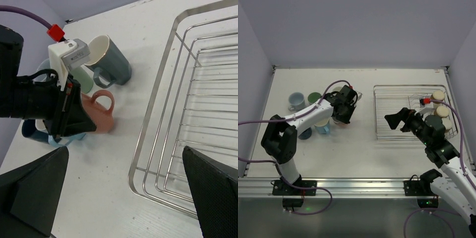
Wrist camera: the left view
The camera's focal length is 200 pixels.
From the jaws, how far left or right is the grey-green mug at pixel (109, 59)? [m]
left 0.03

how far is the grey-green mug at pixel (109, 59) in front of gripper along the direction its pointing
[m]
0.29

